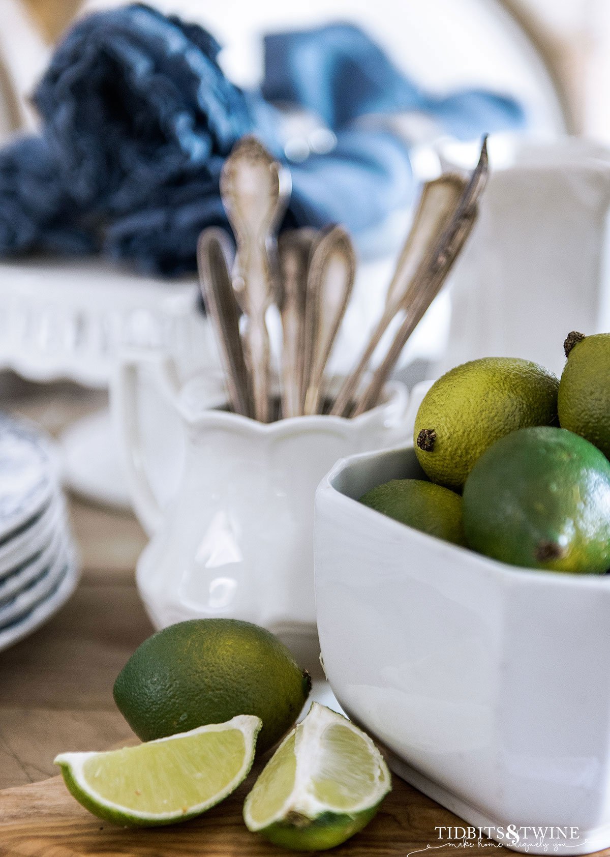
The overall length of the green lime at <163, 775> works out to 6 centimetres.
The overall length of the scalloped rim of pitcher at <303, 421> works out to 8 centimetres.
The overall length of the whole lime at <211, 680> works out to 6 centimetres.
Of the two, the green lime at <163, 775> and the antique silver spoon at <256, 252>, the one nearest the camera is the green lime.
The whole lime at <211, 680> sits 40 centimetres from the camera.
